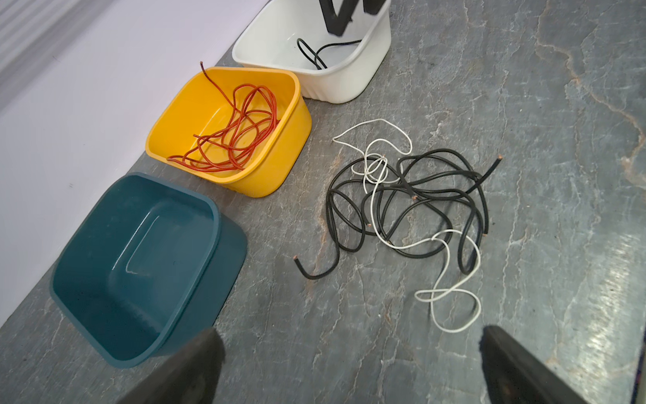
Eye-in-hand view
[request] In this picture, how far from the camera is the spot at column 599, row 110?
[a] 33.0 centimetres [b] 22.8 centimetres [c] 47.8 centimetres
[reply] [b]
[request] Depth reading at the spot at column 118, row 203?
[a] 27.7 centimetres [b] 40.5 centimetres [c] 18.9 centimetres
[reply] [b]
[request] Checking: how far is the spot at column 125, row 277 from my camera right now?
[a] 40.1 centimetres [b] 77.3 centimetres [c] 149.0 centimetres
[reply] [a]
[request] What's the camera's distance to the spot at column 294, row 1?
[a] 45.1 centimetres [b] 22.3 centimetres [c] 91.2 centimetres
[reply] [a]
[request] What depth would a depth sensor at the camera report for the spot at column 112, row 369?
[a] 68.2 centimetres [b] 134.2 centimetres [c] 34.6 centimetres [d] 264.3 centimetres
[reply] [c]
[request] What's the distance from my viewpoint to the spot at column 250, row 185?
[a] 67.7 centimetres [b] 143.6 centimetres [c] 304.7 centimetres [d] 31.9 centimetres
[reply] [d]
